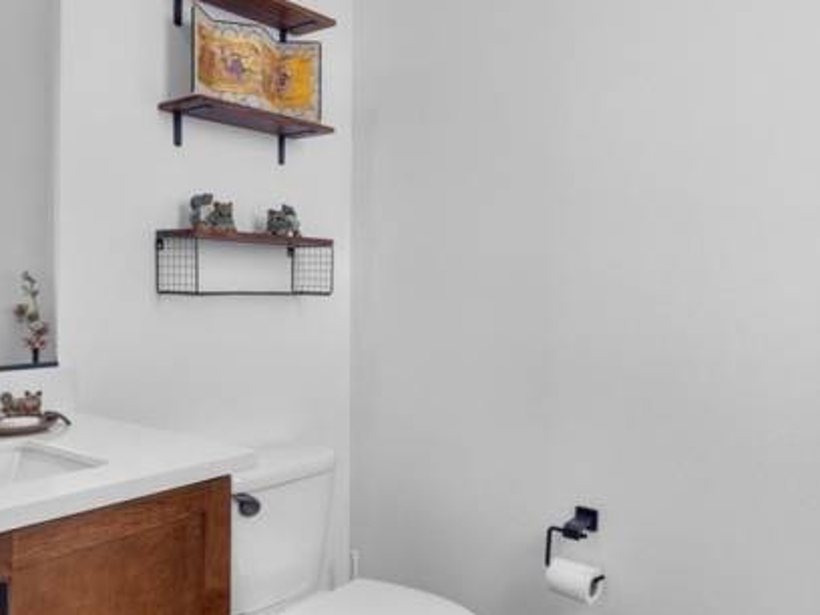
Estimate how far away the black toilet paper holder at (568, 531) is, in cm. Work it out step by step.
Edge pixels: (543, 551), (598, 512)
Actual size: about 17.4 cm
Size in pixels = sqrt((598 - 543)^2 + (551 - 512)^2) = 67 px
Focal length: about 770 px
Distance from the camera = focal length * actual size / size in pixels = 770 * 17.4 / 67 = 200.0 cm
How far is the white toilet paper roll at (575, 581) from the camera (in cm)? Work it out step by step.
Edge pixels: (545, 567), (604, 590)
Actual size: about 15.4 cm
Size in pixels = sqrt((604 - 545)^2 + (590 - 567)^2) = 63 px
Distance from the camera = focal length * actual size / size in pixels = 770 * 15.4 / 63 = 188.2 cm
